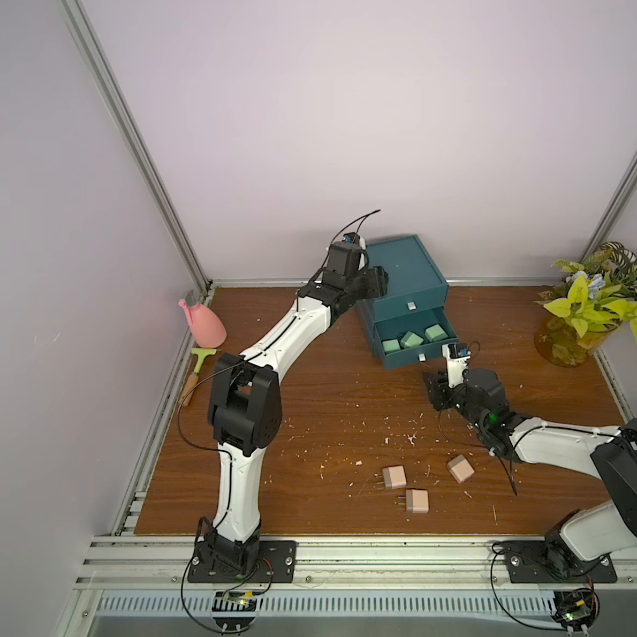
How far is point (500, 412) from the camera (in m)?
0.71
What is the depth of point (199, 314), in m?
1.01
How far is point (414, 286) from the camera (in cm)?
92.2
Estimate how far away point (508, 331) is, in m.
1.12
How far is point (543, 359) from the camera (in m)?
1.05
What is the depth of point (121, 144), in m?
0.90
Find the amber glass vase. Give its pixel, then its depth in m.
(576, 330), 0.802 m
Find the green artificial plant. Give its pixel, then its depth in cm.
(615, 285), 87.1 cm
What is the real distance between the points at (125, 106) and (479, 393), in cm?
96.0
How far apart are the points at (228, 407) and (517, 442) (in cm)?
44.8
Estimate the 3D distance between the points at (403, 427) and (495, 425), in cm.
27.2
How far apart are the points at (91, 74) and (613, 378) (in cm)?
143.1
